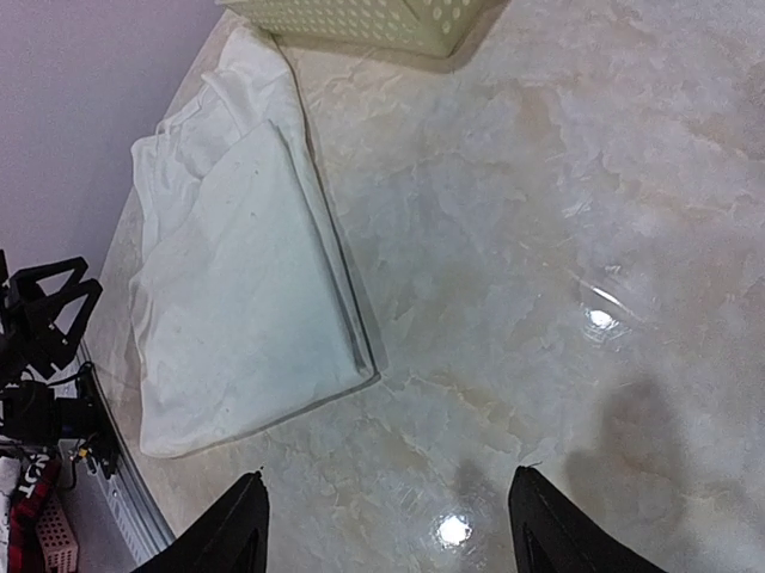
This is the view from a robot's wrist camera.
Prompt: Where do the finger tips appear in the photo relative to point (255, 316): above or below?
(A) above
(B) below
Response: B

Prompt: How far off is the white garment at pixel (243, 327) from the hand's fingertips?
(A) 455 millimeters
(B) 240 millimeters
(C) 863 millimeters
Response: B

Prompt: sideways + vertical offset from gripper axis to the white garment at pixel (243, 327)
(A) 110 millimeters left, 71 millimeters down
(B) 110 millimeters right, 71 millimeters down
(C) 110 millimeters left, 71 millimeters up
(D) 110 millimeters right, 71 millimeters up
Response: A

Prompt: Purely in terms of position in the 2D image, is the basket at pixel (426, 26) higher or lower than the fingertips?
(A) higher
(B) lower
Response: A

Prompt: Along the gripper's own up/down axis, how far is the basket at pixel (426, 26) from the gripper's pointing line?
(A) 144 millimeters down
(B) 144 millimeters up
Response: B

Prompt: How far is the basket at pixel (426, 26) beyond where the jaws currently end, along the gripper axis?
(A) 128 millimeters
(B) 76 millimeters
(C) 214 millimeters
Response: C

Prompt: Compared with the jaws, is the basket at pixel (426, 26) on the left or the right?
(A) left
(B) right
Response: B

